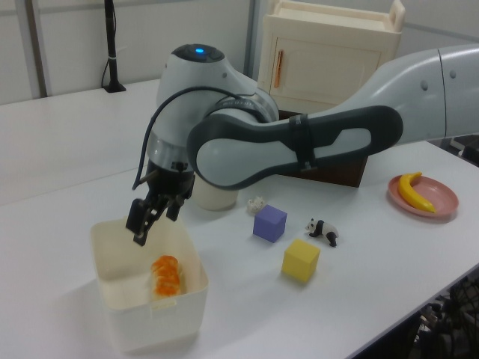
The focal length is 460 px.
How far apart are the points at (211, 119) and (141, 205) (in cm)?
22.0
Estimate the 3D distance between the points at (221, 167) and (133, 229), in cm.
25.5
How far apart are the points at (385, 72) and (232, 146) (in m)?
0.202
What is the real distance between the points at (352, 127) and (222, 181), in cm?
16.6
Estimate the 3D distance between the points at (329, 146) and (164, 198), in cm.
32.3
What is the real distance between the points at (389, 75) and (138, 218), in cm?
42.1
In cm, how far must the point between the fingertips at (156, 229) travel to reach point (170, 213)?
4.4
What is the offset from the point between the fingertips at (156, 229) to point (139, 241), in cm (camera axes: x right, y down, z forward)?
-1.8, 1.3, -5.4
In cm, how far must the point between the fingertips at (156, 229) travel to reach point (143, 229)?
7.2
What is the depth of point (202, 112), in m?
0.628
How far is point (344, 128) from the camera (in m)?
0.515
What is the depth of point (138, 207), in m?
0.709
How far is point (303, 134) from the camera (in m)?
0.524
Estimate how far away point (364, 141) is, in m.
0.521
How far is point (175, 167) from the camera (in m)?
0.679
